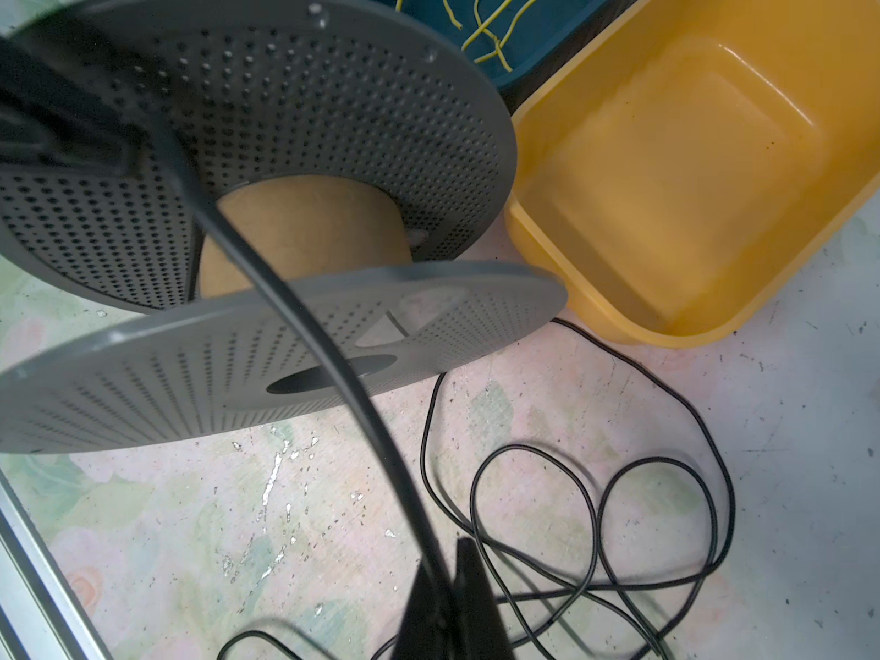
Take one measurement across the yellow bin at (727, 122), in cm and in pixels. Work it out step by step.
Physical span ~ 16.2 cm
Edge pixels: (606, 29), (821, 243)
Span in the image = sqrt((821 - 606)**2 + (243 - 29)**2) = 303 px
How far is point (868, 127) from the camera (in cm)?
23.8
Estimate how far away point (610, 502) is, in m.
0.24
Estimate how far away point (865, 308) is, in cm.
25.6
